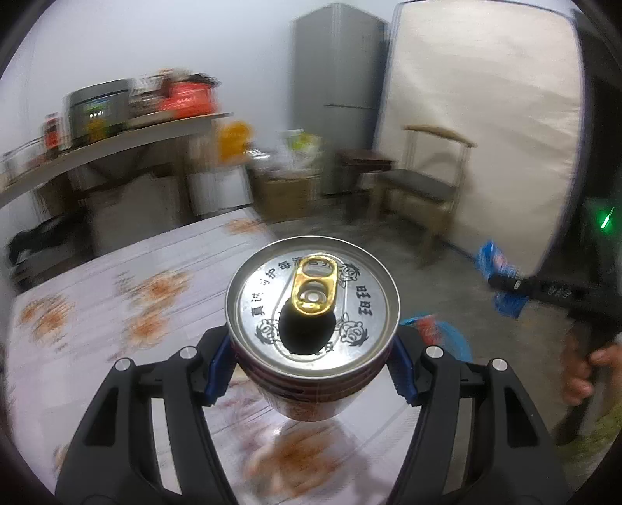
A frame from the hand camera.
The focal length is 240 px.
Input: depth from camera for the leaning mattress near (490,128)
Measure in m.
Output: 0.983 meters.
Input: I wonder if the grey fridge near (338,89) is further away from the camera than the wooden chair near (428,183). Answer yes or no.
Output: Yes.
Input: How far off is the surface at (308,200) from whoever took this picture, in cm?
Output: 159.6 centimeters.
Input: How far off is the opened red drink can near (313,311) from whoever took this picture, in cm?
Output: 7.7 centimeters.
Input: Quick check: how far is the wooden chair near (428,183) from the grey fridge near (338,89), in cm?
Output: 98.1 centimeters.
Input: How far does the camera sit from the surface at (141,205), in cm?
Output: 105.1 centimeters.
